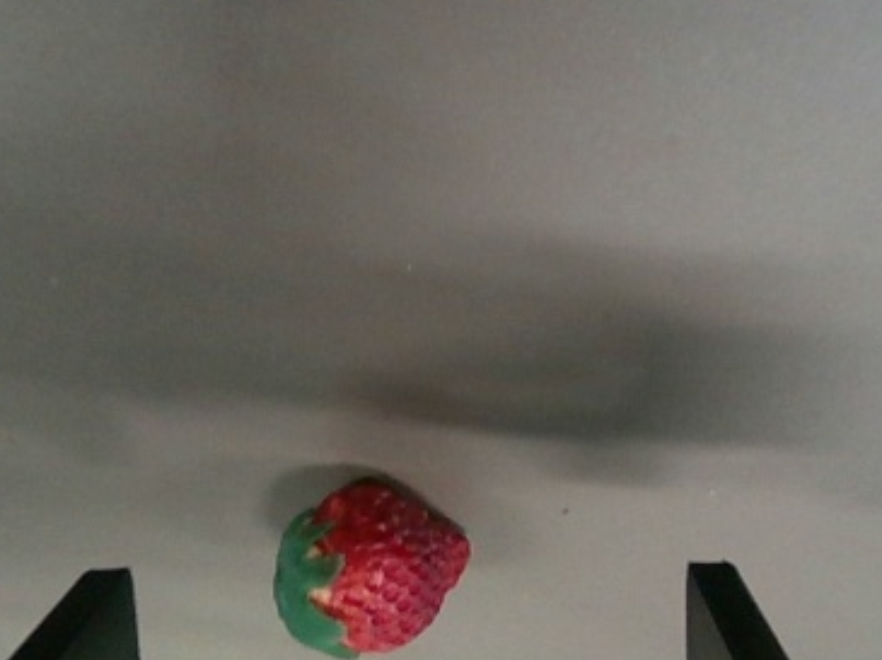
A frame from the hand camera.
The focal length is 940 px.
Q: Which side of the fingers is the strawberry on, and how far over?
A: Left by 9 millimeters
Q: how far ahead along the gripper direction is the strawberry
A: 13 millimeters
